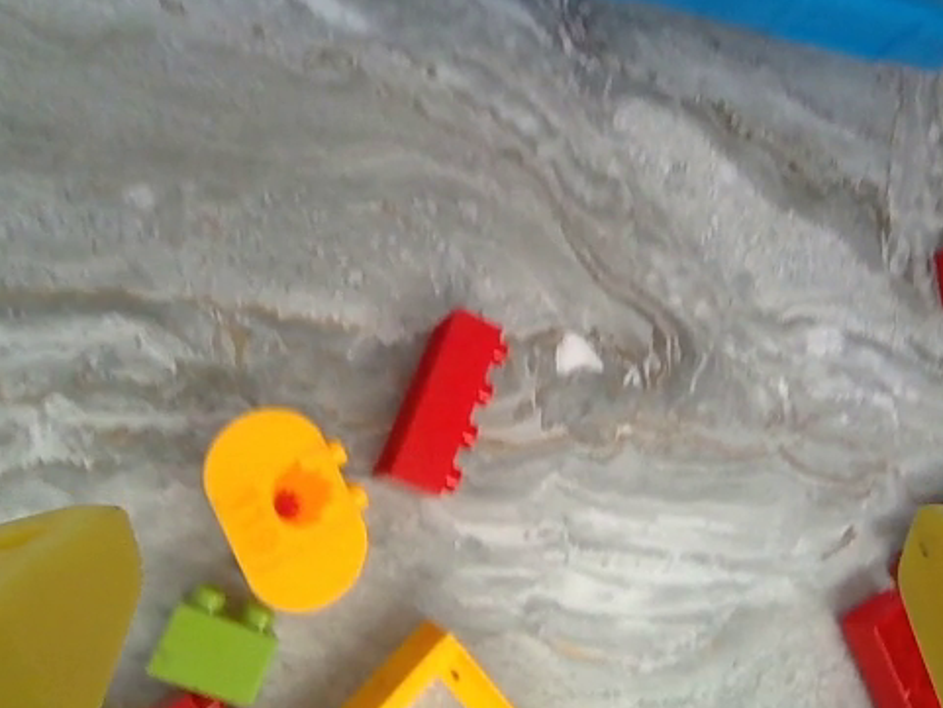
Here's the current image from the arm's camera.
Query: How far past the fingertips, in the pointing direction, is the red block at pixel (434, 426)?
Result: Around 5.6 inches
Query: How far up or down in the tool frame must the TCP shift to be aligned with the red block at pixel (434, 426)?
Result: Down: 3.6 inches
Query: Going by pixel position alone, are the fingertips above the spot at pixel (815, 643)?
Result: Yes
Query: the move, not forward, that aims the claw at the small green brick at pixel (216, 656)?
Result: Left: 3.4 inches and down: 4.9 inches
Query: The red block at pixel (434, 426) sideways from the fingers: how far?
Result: Left: 1.1 inches
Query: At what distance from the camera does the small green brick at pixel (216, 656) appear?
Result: Around 8.6 inches
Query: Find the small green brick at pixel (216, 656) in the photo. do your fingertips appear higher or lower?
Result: Higher
